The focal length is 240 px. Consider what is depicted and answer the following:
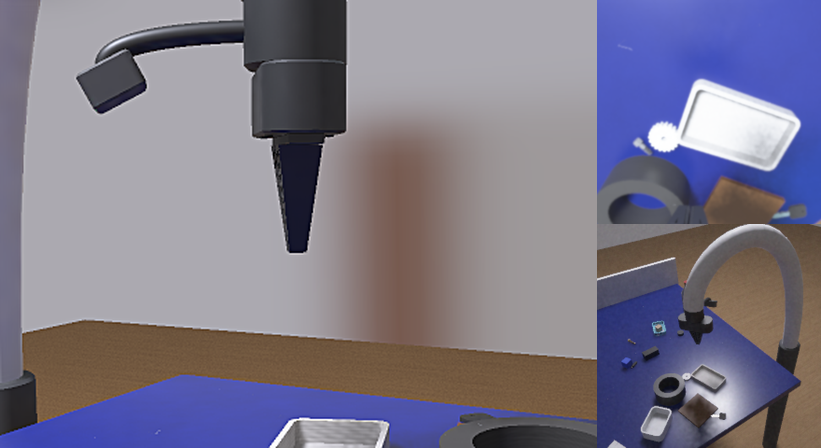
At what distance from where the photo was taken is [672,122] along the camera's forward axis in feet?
0.92

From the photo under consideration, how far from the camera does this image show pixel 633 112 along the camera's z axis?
27.6 cm

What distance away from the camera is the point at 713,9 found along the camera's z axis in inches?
9.11

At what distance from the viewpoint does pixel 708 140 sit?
0.29 m

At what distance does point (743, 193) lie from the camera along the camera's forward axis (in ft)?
1.03

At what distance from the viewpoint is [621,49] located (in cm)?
24.8

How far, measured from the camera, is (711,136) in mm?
284

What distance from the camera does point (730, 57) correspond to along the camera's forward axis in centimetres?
24.9

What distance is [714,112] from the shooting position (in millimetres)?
272
